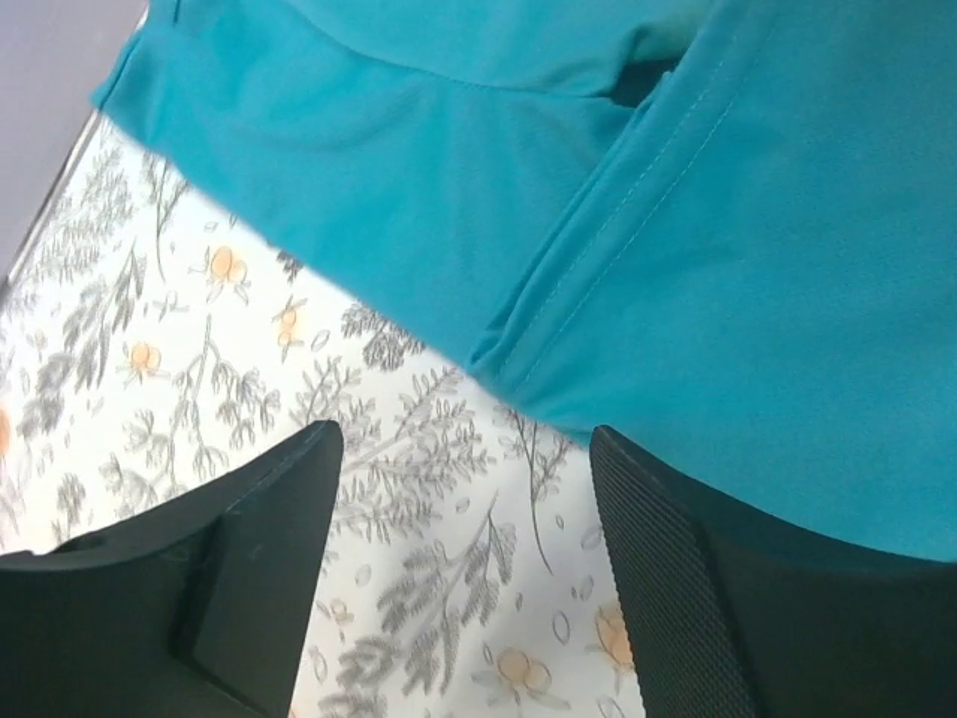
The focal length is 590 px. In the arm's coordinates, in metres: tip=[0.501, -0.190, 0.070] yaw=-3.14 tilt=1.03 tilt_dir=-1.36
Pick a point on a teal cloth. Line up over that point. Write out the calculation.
Teal cloth: pixel (696, 258)
Going straight down, the gripper lands at: (514, 434)
Offset right in the picture: about 0.059 m
Offset up in the picture: about 0.051 m
Picture right, in the arm's axes = (cos(yaw), sin(yaw)) = (cos(-3.14), sin(-3.14)) = (-1.000, -0.002)
Picture up, in the arm's axes = (-sin(yaw), cos(yaw)) = (0.002, -1.000)
Move = offset right * picture right + offset up * picture up = 0.059 * (-1.000, -0.002) + 0.051 * (0.002, -1.000) = (-0.059, -0.051) m
New position = tip + move = (0.501, -0.190) + (-0.059, -0.051) = (0.442, -0.241) m
Distance to move = sqrt((-0.059)^2 + (-0.051)^2) = 0.078 m
Lined up to begin with (within 0.02 m)? 0.078 >= 0.02, so no
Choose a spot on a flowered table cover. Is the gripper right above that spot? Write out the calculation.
Flowered table cover: pixel (171, 344)
Going straight down, the gripper lands at: (514, 434)
Offset right in the picture: about -0.153 m
Offset up in the picture: about 0.037 m
Picture right, in the arm's axes = (cos(yaw), sin(yaw)) = (cos(-3.14), sin(-3.14)) = (-1.000, -0.002)
Picture up, in the arm's axes = (-sin(yaw), cos(yaw)) = (0.002, -1.000)
Move = offset right * picture right + offset up * picture up = -0.153 * (-1.000, -0.002) + 0.037 * (0.002, -1.000) = (0.153, -0.037) m
New position = tip + move = (0.501, -0.190) + (0.153, -0.037) = (0.654, -0.227) m
Distance to move = sqrt(0.153^2 + (-0.037)^2) = 0.157 m
Lined up (within 0.02 m)? 0.157 >= 0.02, so no
